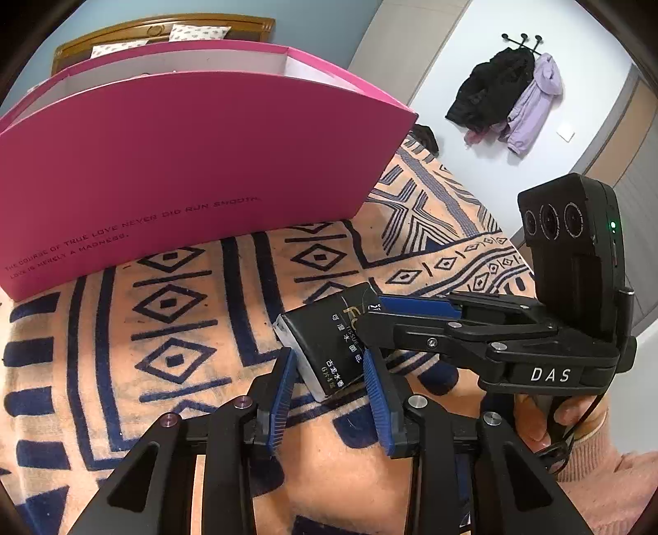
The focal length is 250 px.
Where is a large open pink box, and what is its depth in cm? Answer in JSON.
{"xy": [184, 164], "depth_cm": 9.3}
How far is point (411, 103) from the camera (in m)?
1.38
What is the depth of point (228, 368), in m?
0.11
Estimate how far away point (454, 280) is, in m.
0.22
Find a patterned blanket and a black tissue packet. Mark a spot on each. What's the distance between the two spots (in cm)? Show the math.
Patterned blanket: at (165, 322), depth: about 11.2 cm
Black tissue packet: at (329, 343), depth: about 12.1 cm
Difference across the image: about 8.6 cm
Depth difference = 12.1 - 11.2 = 0.9 cm
Distance = sqrt(difference across the image^2 + depth difference^2) = sqrt(8.6^2 + 0.9^2) = 8.6 cm
